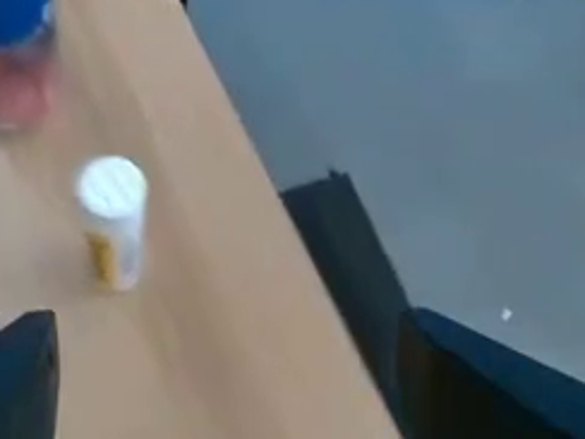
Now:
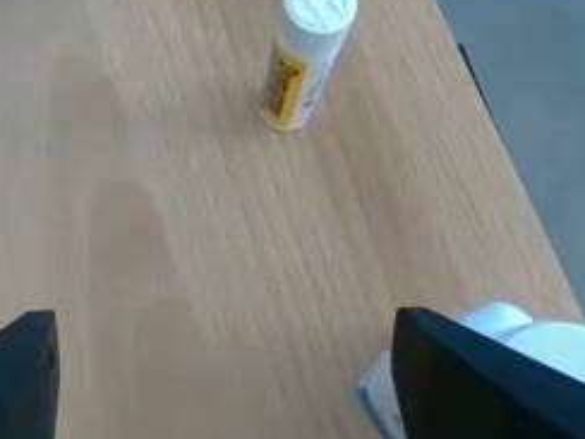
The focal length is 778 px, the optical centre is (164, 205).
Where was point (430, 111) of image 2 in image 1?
[250, 267]
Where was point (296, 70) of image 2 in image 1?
[103, 243]
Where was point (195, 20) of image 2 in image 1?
[33, 190]
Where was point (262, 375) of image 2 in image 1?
out of view
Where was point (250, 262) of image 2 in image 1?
[84, 421]
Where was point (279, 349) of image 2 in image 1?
out of view
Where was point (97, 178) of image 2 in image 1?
out of view
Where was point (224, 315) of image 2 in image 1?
out of view
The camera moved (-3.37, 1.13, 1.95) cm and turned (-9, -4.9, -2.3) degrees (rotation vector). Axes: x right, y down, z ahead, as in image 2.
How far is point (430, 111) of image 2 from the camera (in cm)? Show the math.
Same point in image 1: (250, 267)
Lens distortion: small
With the camera's turn undone = (250, 267) rotated by (9, 4.9, 2.3) degrees = (318, 149)
Shift in x = 318 − 430 = -112 px
Pixels from centre = 318 − 164 = 154 px
Depth = (focal length × move right − pixels from centre × move ahead) ÷ shift = (778 × (-3.37) − 154 × 1.95) ÷ (-112) = (-2621.86 − 300.3) ÷ (-112) = -2922.16 ÷ (-112) = 26.1 cm
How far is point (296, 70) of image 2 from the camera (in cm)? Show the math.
Same point in image 1: (103, 243)
Lens distortion: small
With the camera's turn undone = (103, 243) rotated by (9, 4.9, 2.3) degrees = (171, 119)
Shift in x = 171 − 296 = -125 px
Pixels from centre = 171 − 164 = 7 px
Depth = (focal length × move right − pixels from centre × move ahead) ÷ shift = (778 × (-3.37) − 7 × 1.95) ÷ (-125) = (-2621.86 − 13.65) ÷ (-125) = -2635.51 ÷ (-125) = 21.1 cm
